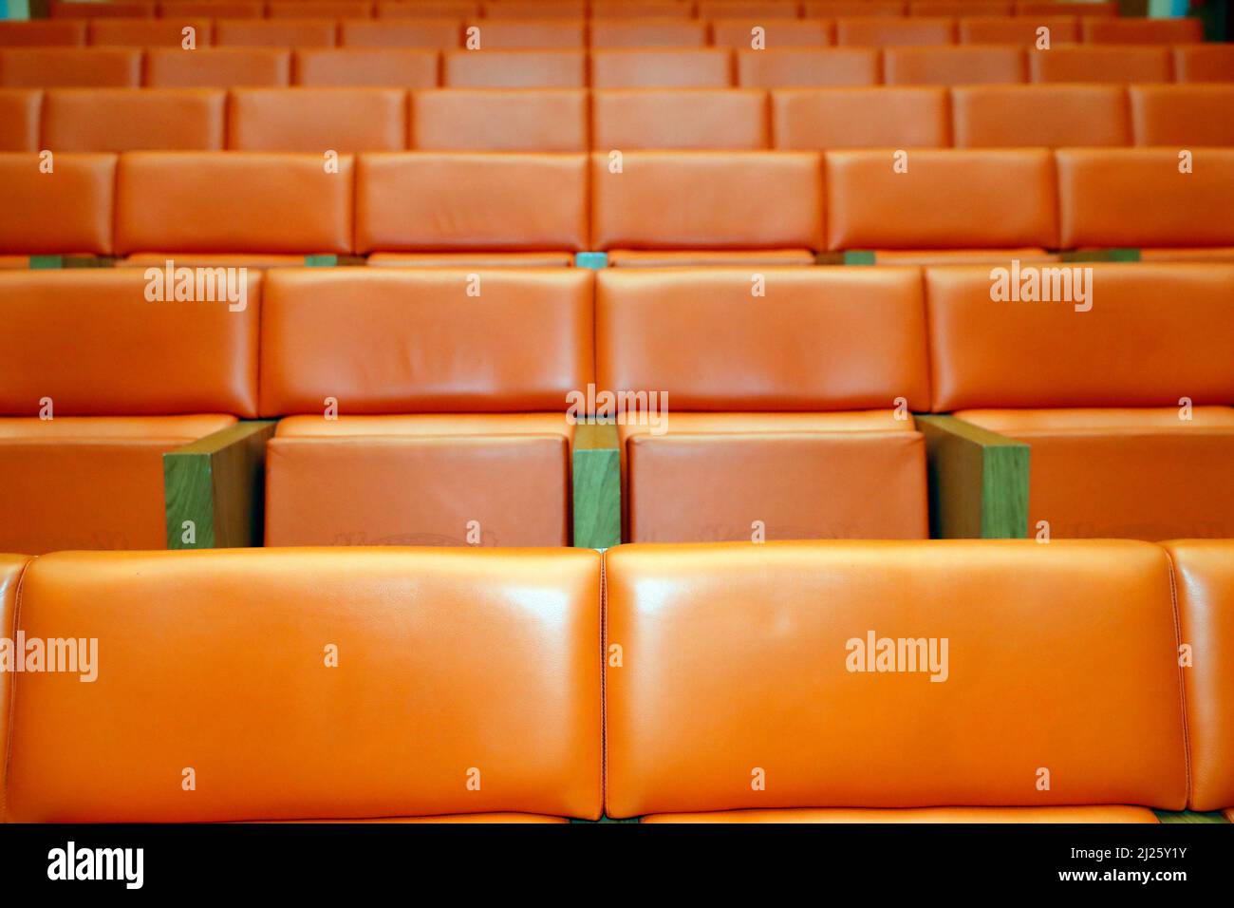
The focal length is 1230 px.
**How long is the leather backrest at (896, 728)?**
550 mm

